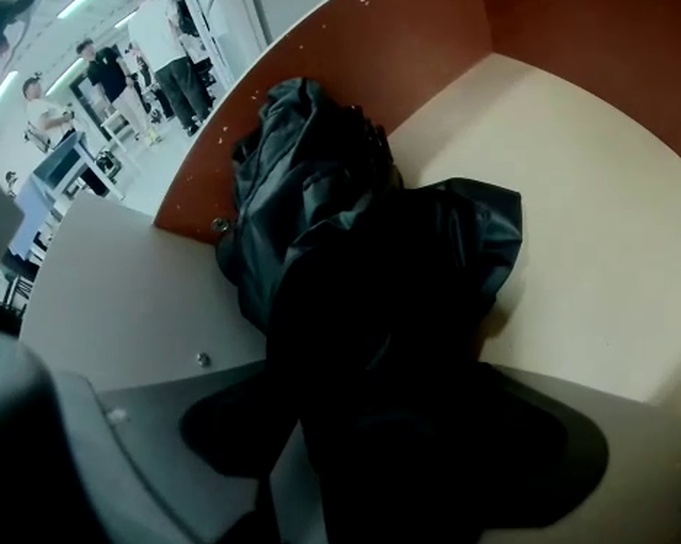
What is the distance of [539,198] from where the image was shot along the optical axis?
8.2cm

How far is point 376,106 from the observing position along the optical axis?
12.8 cm

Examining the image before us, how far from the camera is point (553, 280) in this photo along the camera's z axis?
75 mm

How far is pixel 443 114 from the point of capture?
12.6 cm

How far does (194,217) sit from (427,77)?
0.623ft

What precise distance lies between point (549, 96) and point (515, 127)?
1.52 inches

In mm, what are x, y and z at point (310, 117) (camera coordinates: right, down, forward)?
(-18, -79, 100)

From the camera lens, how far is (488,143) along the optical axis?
10.4cm

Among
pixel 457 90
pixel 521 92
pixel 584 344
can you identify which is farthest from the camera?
pixel 457 90

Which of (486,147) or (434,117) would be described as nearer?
(486,147)

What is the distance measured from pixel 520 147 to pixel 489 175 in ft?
0.090

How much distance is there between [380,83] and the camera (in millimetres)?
115

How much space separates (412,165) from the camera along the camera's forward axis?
0.441 feet

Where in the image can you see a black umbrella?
(373,285)

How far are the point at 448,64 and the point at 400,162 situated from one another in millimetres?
88

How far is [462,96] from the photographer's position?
0.118m

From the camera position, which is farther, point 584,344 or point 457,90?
point 457,90

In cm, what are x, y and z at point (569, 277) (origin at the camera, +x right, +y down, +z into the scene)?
(10.6, 0.4, 7.0)
